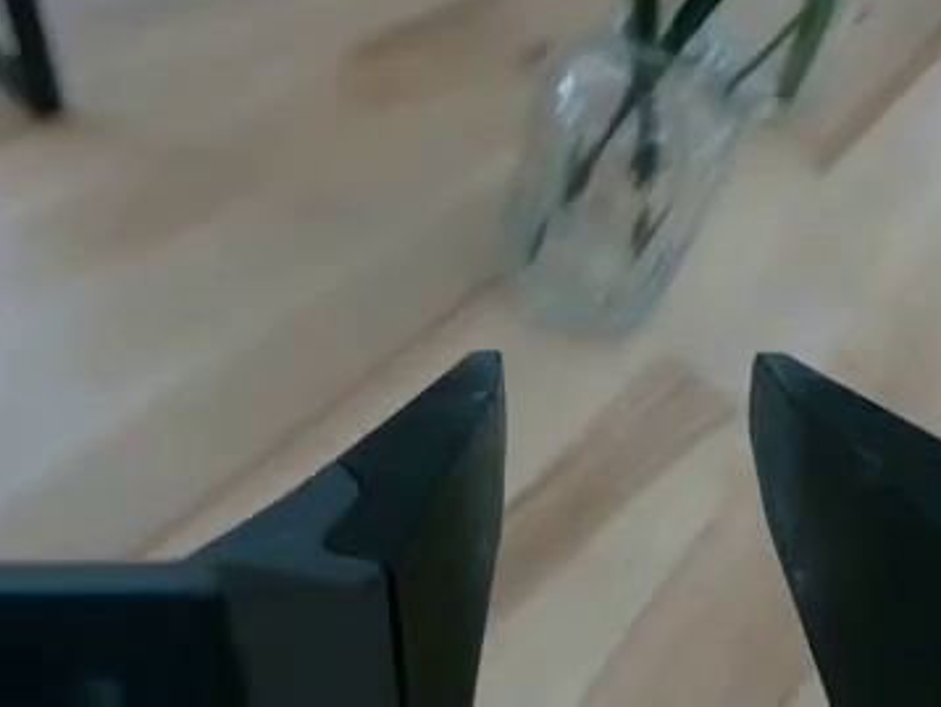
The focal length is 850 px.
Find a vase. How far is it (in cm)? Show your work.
Location: (637, 116)
Edges: (527, 140), (702, 213)
Apparent size = √((702 - 527)² + (213 - 140)²) = 190 px
Physical size ≈ 5.5 cm
Depth = focal length × physical size / apparent size = 850 × 5.5 / 190 = 24.6 cm
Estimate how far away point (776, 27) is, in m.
0.431
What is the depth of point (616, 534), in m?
0.230
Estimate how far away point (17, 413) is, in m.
0.217
